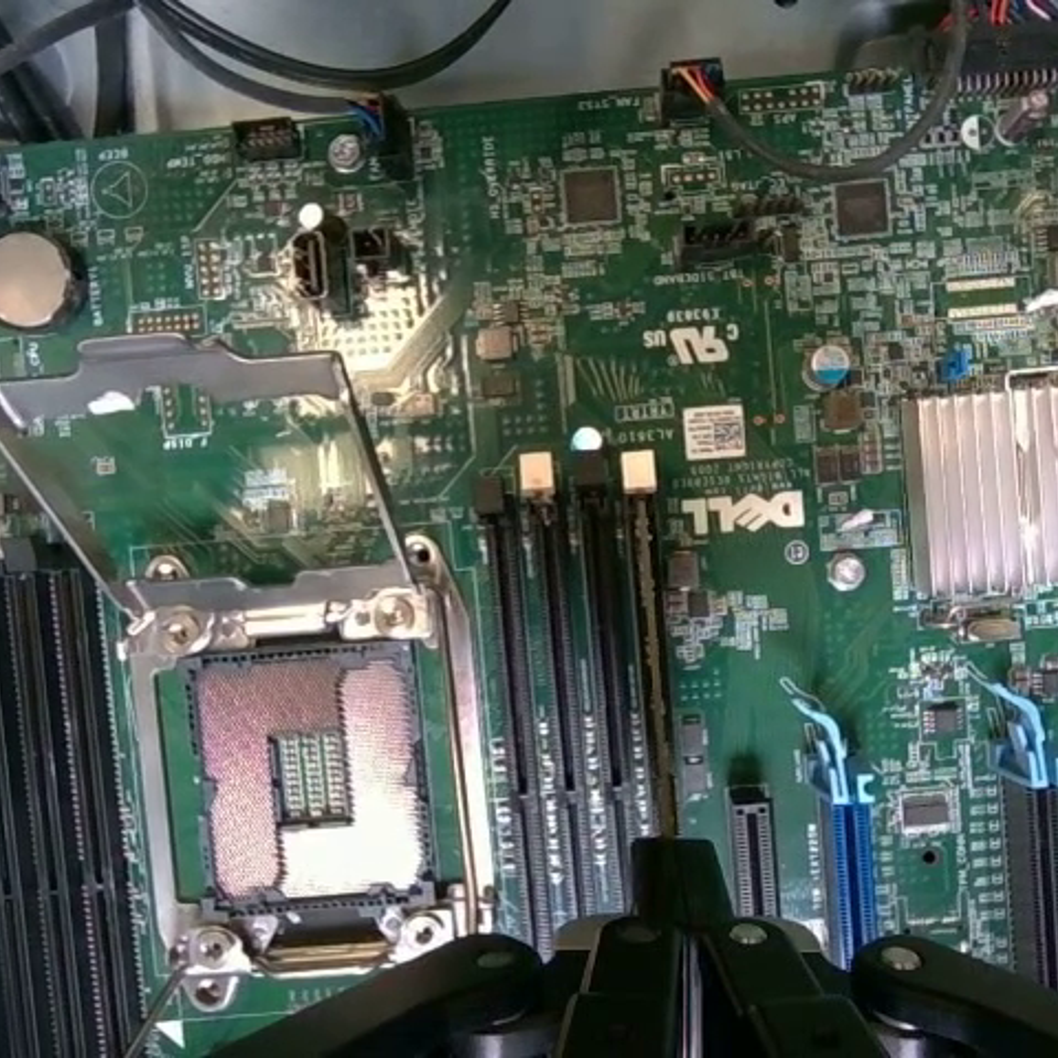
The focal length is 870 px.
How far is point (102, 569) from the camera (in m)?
0.170
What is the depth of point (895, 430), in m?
0.190
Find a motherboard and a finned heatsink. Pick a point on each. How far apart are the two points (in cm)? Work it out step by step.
Motherboard: pixel (435, 505), depth ≈ 19.2 cm
Finned heatsink: pixel (1017, 472), depth ≈ 18.1 cm
Gap in the image plane ≈ 12.4 cm
Depth gap = 19.2 - 18.1 = 1.1 cm
Total distance = sqrt(gap in the image plane^2 + depth gap^2) = sqrt(12.4^2 + 1.1^2) = 12.4 cm
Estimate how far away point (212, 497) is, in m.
0.193
